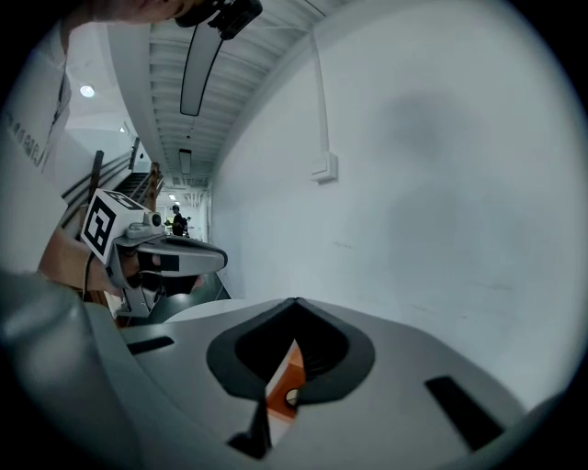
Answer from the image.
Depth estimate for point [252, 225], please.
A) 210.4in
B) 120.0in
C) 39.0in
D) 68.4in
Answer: C)
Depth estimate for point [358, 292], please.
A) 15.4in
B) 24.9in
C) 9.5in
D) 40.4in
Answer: A)
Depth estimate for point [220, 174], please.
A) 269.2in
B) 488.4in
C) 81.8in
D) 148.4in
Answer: C)
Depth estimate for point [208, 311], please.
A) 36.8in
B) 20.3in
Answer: B)
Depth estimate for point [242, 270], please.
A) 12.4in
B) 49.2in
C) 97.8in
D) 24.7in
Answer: B)
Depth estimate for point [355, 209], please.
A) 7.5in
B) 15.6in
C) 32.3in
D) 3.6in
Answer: B)
